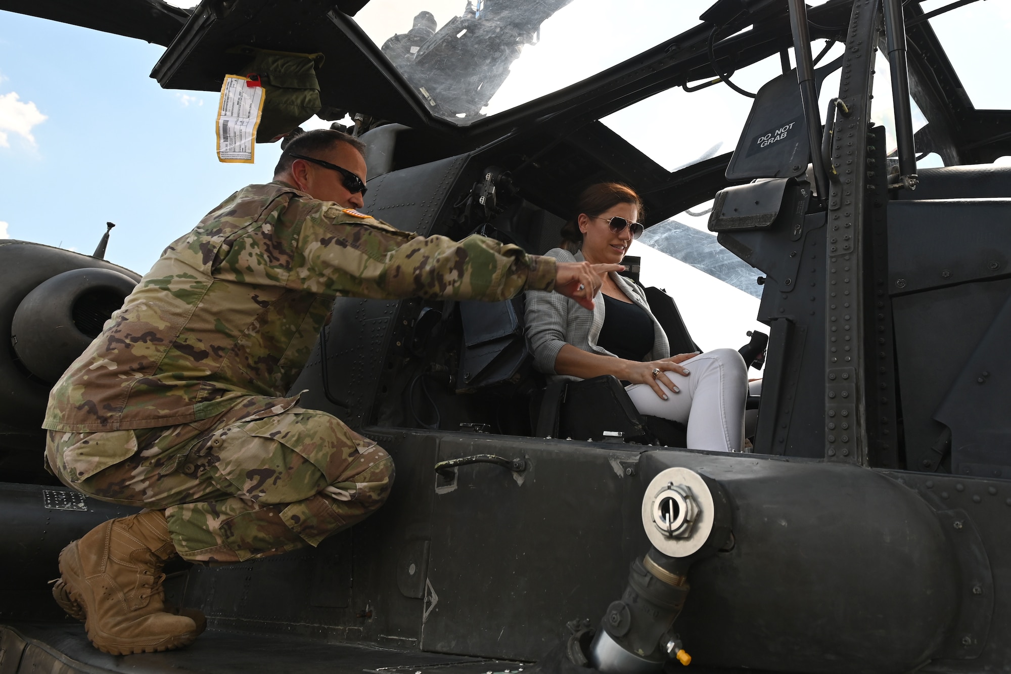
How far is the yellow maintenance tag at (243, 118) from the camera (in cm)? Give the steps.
Endpoints: (250, 74), (237, 163)
Actual size ≈ 30.3 cm
Size in pixels = √((250 − 237)² + (163 − 74)²) = 90 px
Focal length ≈ 810 px
Distance = focal length × actual size / size in pixels = 810 × 30.3 / 90 = 272.7 cm
